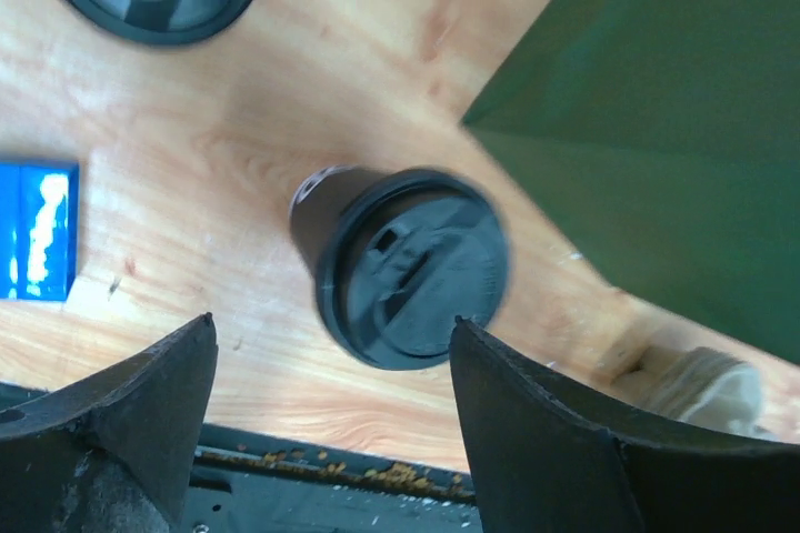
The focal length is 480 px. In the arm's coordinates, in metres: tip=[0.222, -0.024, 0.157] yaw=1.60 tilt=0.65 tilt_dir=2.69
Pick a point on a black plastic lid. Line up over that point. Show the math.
Black plastic lid: pixel (416, 271)
Spot straight below the gripper: (249, 221)
Error right in the image ≈ 0.047 m
Error up in the image ≈ 0.003 m
Image right, in the arm's axes = (cos(yaw), sin(yaw)) = (cos(1.60), sin(1.60)) = (-0.029, 1.000)
Image up, in the arm's axes = (-sin(yaw), cos(yaw)) = (-1.000, -0.029)
Move = error right × image right + error up × image up = 0.047 × (-0.029, 1.000) + 0.003 × (-1.000, -0.029) = (-0.004, 0.047) m
Goal = tip + move = (0.222, -0.024) + (-0.004, 0.047) = (0.218, 0.023) m
Length of the move = √((-0.004)² + 0.047²) = 0.047 m
Lined up to begin with (within 0.02 m)? 0.047 ≥ 0.02, so no
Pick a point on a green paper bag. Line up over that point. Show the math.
Green paper bag: pixel (635, 111)
Spot straight below the gripper: (249, 221)
Error right in the image ≈ 0.145 m
Error up in the image ≈ 0.066 m
Image right, in the arm's axes = (cos(yaw), sin(yaw)) = (cos(1.60), sin(1.60)) = (-0.029, 1.000)
Image up, in the arm's axes = (-sin(yaw), cos(yaw)) = (-1.000, -0.029)
Move = error right × image right + error up × image up = 0.145 × (-0.029, 1.000) + 0.066 × (-1.000, -0.029) = (-0.070, 0.143) m
Goal = tip + move = (0.222, -0.024) + (-0.070, 0.143) = (0.152, 0.119) m
Length of the move = √((-0.070)² + 0.143²) = 0.159 m
Lined up to begin with (within 0.02 m)? 0.159 ≥ 0.02, so no
